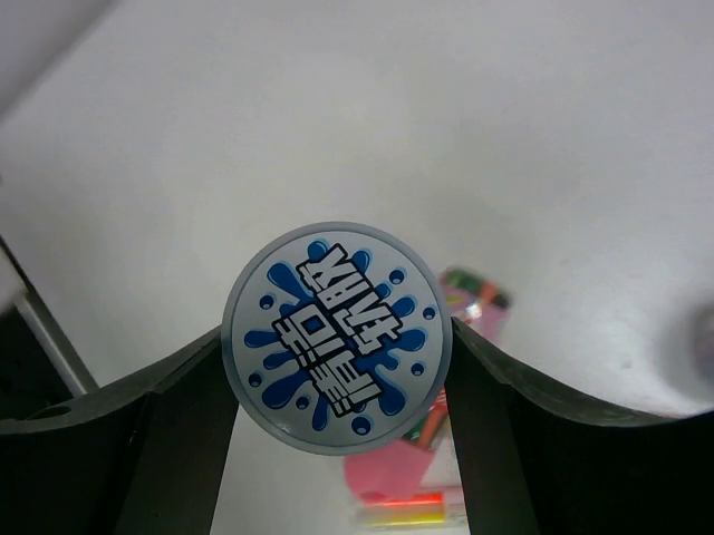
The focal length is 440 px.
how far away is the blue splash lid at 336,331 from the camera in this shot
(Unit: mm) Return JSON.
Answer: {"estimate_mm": 115}
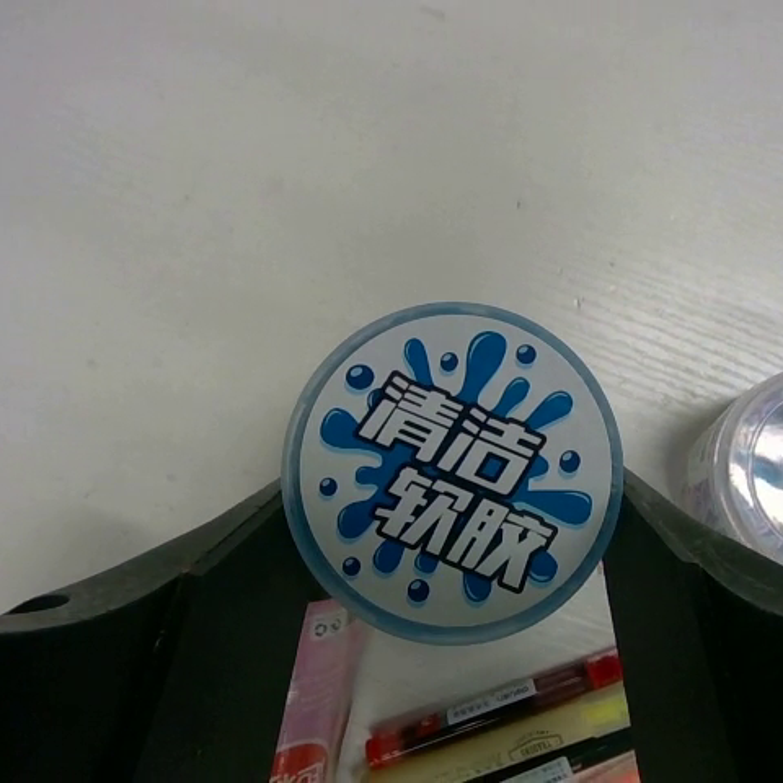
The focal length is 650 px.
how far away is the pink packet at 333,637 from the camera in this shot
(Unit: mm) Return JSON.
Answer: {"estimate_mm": 180}
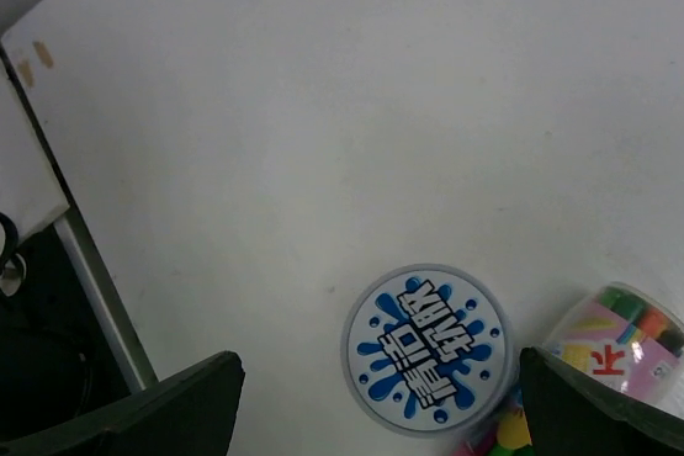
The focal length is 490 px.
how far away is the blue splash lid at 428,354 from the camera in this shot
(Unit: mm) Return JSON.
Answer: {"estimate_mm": 174}
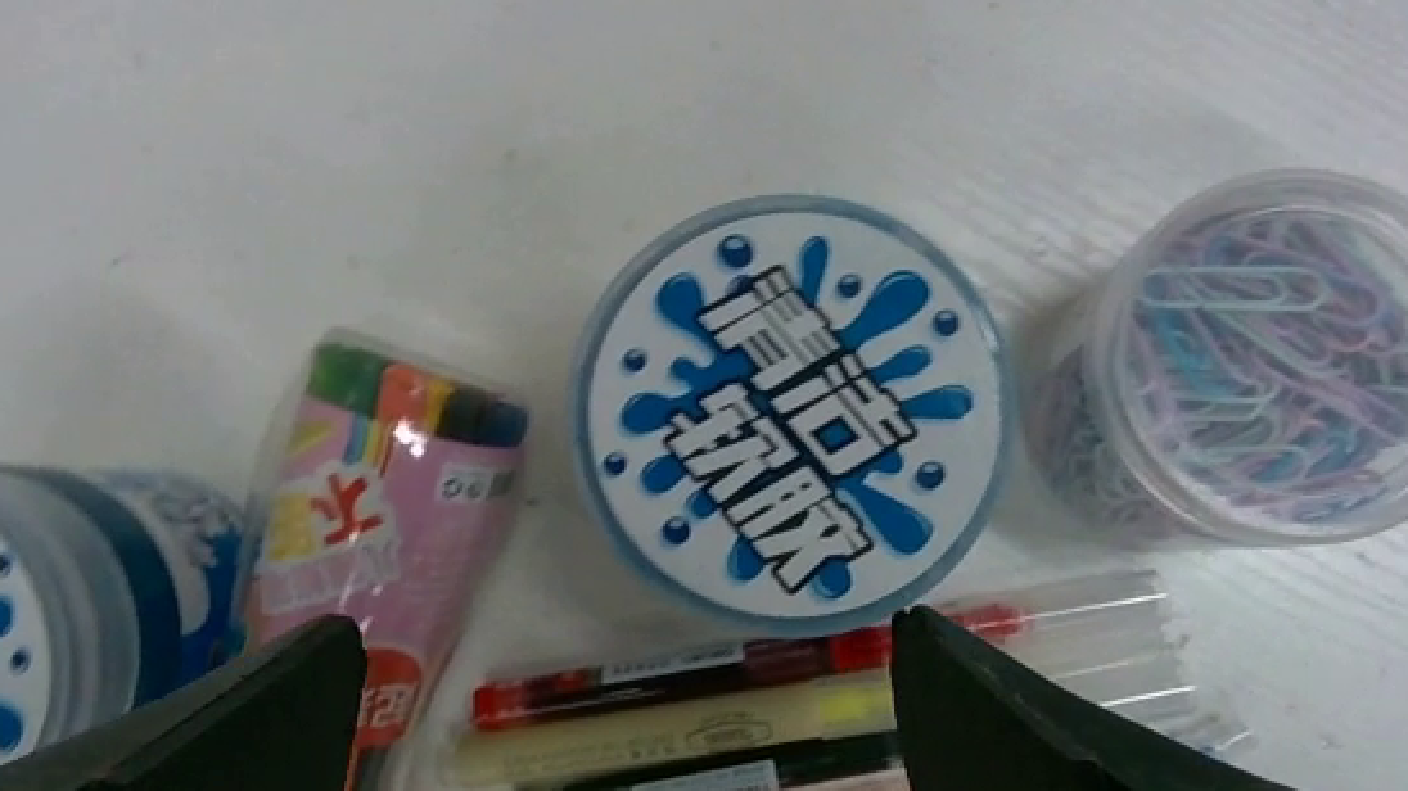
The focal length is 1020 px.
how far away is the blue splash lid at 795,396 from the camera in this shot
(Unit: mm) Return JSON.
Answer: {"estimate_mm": 144}
